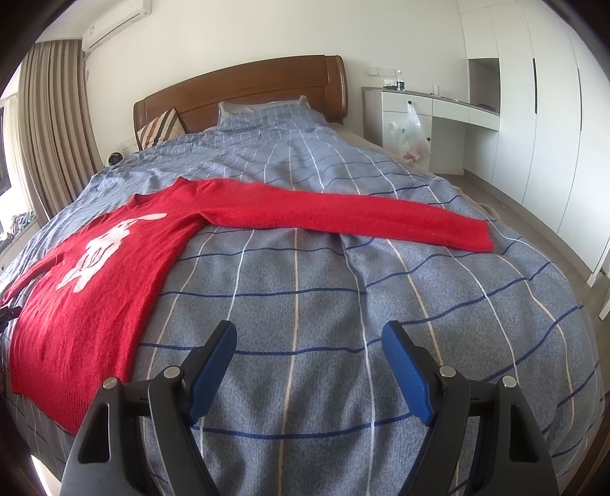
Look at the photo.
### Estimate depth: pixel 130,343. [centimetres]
approximately 12.6 cm

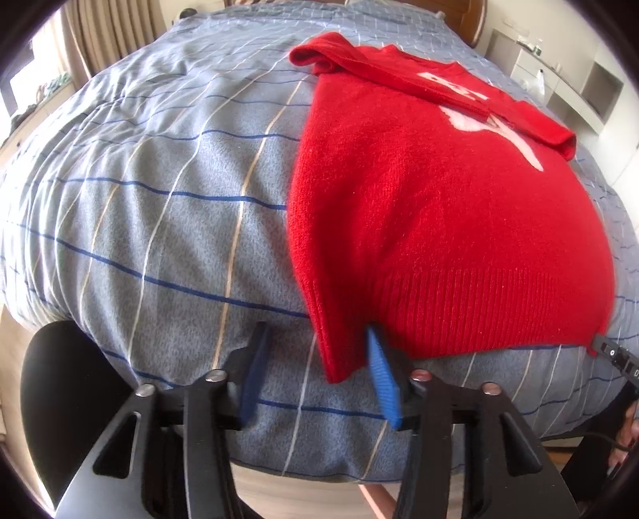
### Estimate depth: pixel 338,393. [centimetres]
approximately 10.6 cm

